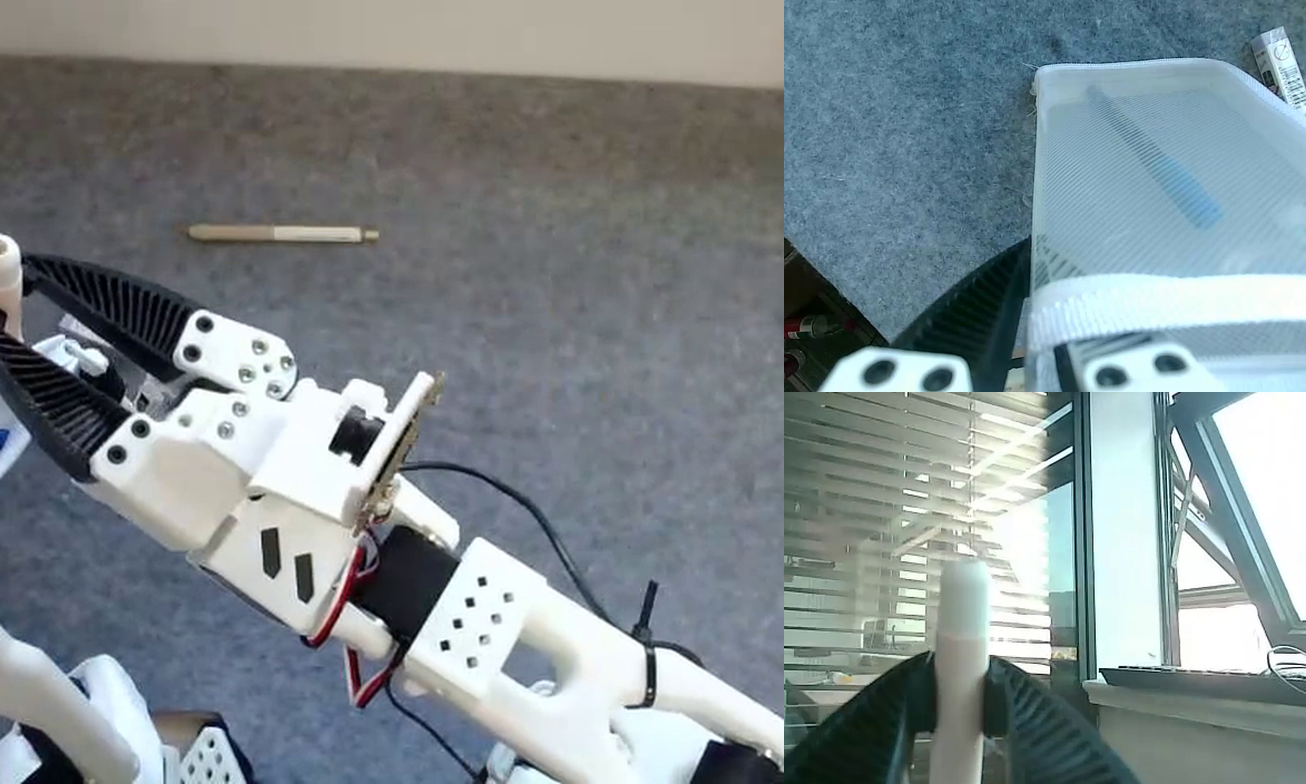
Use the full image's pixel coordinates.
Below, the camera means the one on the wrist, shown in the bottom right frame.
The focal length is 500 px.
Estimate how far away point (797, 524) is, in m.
0.63
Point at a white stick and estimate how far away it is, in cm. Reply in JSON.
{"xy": [961, 672], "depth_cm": 12.3}
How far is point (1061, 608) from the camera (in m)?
0.78
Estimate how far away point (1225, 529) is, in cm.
76.4
